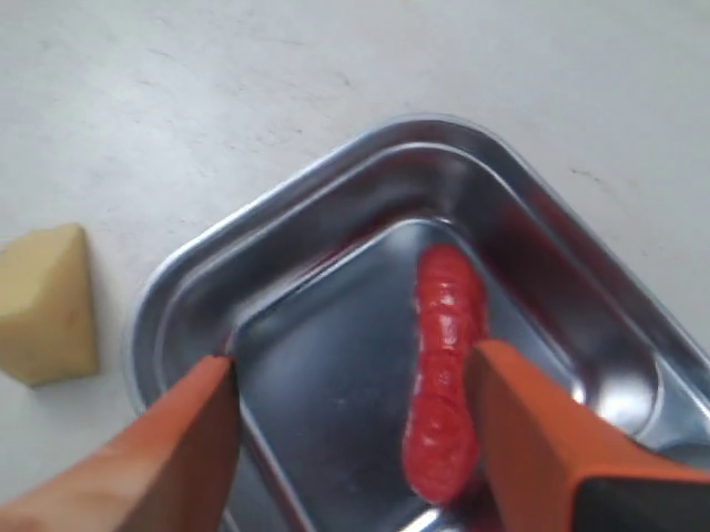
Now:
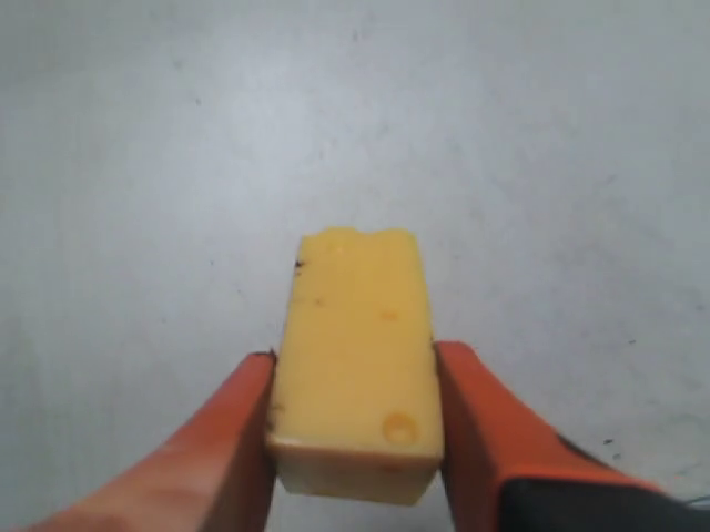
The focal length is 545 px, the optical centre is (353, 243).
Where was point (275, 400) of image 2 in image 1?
moved
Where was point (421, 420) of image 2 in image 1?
moved
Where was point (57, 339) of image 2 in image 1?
out of view
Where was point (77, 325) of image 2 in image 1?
out of view
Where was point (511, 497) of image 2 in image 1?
on the gripper
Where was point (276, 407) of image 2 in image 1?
moved
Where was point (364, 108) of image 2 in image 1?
[28, 26]
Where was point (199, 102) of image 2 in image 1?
out of view
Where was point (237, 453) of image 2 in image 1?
on the gripper
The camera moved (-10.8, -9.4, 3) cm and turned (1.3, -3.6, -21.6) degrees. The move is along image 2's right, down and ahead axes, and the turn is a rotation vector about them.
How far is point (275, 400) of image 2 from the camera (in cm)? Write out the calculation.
Match in image 1: it moved, so can't triangulate
Depth ≈ 10.2 cm
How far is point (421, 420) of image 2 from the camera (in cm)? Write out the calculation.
Match in image 1: it moved, so can't triangulate
Depth ≈ 9.9 cm
